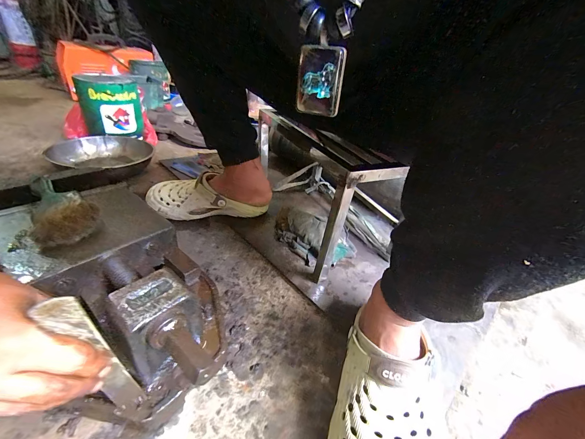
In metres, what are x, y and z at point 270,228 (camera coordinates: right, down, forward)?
(-0.050, 0.021, 0.600)

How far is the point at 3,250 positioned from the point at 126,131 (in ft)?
2.136

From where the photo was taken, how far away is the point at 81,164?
0.748m

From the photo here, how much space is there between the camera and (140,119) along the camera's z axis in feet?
2.915

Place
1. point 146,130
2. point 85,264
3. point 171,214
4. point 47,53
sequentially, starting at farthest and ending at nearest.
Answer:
1. point 47,53
2. point 146,130
3. point 171,214
4. point 85,264

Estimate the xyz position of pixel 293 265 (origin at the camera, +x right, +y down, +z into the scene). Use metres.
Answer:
(0.002, 0.090, 0.507)

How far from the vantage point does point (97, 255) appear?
0.320 m

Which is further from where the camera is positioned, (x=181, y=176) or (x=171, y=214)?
(x=181, y=176)

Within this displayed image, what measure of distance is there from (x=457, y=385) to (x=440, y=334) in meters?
0.078

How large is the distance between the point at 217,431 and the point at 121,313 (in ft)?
0.552

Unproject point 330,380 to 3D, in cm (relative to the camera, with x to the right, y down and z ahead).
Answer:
(5.0, 21.2, 34.5)

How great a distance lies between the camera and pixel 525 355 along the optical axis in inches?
16.41

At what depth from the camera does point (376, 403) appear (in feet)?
0.902

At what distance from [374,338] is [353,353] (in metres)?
0.031

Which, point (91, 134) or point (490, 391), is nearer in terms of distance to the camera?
point (490, 391)

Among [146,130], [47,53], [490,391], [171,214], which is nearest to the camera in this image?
[490,391]

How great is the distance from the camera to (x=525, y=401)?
13.62 inches

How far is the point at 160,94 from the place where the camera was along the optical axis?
1.221 meters

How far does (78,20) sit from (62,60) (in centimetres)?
31.8

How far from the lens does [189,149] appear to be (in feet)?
3.209

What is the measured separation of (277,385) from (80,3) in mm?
2063

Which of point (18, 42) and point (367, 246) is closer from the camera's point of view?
point (367, 246)

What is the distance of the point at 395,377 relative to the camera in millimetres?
271
